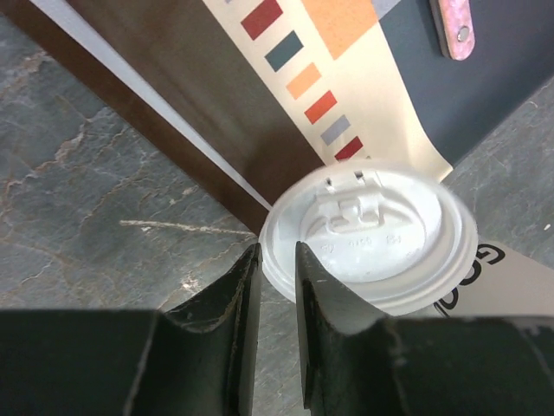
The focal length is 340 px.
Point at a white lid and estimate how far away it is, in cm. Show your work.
Pixel: (385, 229)
Edge pixels: (266, 221), (475, 250)
Size in pixels = sqrt((475 - 266)**2 + (250 - 221)**2) = 211 px
True size ~ 9.7 cm
Distance = focal length * true size / size in pixels = 340 * 9.7 / 211 = 15.6 cm
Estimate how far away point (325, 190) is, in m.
0.139
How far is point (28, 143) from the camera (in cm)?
10.6
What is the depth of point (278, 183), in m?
0.153
